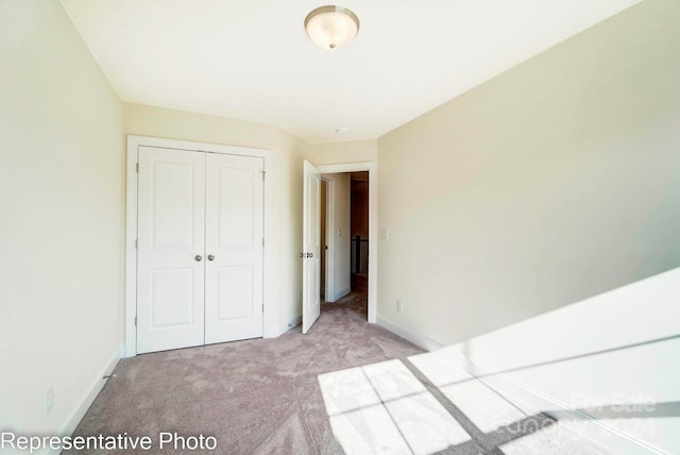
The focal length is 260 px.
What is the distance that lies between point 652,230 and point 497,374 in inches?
54.0

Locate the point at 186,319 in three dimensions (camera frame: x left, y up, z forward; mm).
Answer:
(1619, -969, 2703)

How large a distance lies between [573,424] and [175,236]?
11.5 feet

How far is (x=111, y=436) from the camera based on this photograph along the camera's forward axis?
1553mm

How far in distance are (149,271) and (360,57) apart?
2754 millimetres

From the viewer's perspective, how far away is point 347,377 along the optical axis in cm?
214

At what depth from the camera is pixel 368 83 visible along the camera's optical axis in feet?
6.92

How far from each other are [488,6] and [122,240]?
3.37 meters

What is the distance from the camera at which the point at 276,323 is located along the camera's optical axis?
3.01 meters

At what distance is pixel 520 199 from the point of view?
6.22ft

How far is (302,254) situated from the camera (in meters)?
3.23

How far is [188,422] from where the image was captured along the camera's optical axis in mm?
1661

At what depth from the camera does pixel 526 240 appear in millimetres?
1858

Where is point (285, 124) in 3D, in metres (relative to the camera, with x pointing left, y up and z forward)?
(0.64, 1.20, 2.99)

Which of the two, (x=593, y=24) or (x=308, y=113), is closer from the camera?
(x=593, y=24)

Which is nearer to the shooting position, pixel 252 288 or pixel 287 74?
pixel 287 74

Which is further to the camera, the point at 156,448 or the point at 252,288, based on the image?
the point at 252,288

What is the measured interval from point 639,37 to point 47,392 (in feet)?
12.0

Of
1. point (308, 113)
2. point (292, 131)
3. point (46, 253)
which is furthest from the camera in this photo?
point (292, 131)

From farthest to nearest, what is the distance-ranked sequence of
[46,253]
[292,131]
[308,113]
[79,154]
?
[292,131]
[308,113]
[79,154]
[46,253]

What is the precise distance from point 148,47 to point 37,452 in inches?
93.0

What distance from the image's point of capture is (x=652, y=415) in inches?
51.1

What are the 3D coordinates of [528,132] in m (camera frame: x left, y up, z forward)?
(-1.35, 0.68, 1.84)
